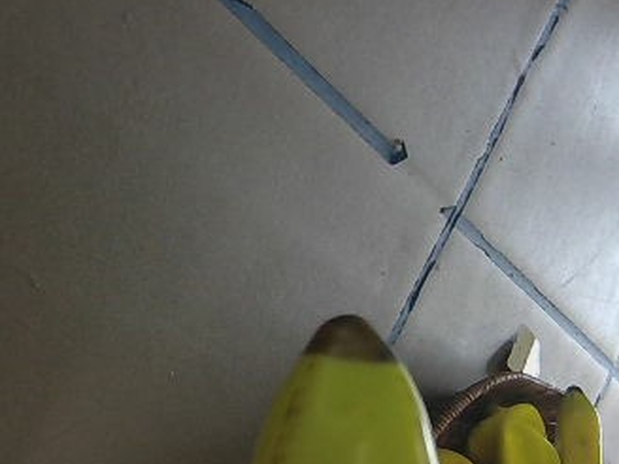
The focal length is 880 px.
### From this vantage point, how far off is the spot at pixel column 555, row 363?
Roughly 32.1 inches.

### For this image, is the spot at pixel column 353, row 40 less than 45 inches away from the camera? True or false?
True.

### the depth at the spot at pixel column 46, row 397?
Roughly 16.1 inches.

